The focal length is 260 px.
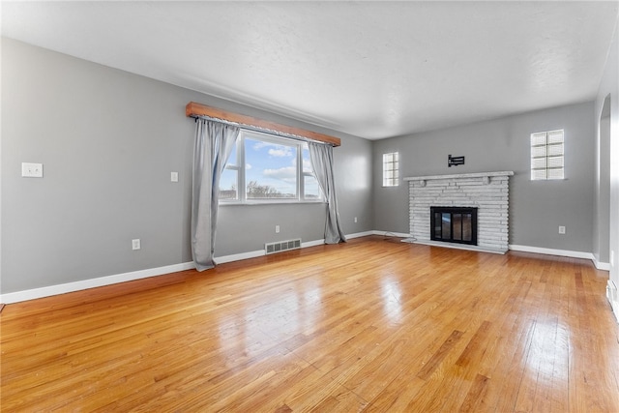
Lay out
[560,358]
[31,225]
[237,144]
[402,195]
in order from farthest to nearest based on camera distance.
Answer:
[402,195] > [237,144] > [31,225] > [560,358]

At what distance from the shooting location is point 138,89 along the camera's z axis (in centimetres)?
301

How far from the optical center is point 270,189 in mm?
4418

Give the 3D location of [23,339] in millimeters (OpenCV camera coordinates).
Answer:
(-1932, 896, 1747)

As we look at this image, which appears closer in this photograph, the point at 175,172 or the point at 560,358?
the point at 560,358

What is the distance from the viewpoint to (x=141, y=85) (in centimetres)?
303

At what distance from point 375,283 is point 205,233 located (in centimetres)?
224

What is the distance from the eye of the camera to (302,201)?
488cm

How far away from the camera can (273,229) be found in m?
4.41

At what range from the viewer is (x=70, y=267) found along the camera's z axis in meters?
2.61

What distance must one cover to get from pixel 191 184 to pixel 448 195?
4721 mm

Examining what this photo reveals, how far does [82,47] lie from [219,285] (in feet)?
8.82

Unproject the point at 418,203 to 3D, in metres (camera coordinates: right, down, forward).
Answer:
(2.37, -0.06, 5.63)

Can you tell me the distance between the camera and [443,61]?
2.72 m

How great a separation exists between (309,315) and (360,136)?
494 centimetres

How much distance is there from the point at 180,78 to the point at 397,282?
3466mm

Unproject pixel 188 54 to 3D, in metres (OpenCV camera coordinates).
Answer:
(-1.21, -1.52, 2.59)

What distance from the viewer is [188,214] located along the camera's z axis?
135 inches

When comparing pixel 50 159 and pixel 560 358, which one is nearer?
pixel 560 358

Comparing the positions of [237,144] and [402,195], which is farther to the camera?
[402,195]

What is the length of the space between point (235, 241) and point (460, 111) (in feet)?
13.8

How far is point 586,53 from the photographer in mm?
2562

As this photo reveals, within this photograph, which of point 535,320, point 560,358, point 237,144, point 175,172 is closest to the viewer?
point 560,358
